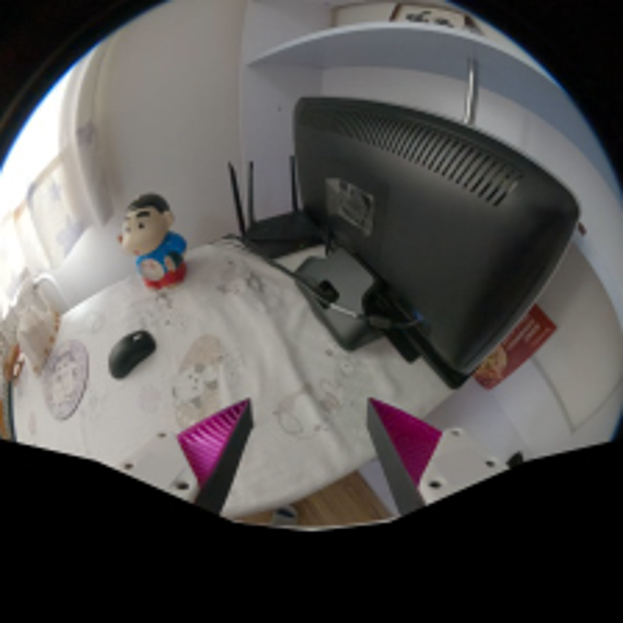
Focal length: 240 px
viewer distance to the surface at (x=418, y=285) = 11.8 in
farther from camera (the surface at (x=329, y=435) vs the white patterned table cover at (x=279, y=376)) = the white patterned table cover at (x=279, y=376)
closer: the large black monitor at (x=432, y=209) or the small black mouse at (x=132, y=351) = the large black monitor
viewer distance to the surface at (x=349, y=182) = 12.1 in
estimated depth of the surface at (x=335, y=235) = 18.3 in
more distant of the surface at (x=187, y=321) / the surface at (x=209, y=449) = the surface at (x=187, y=321)
depth reading for the surface at (x=321, y=360) = 16.7 in
the large black monitor at (x=432, y=209) distance from the surface at (x=335, y=235) = 10.5 in
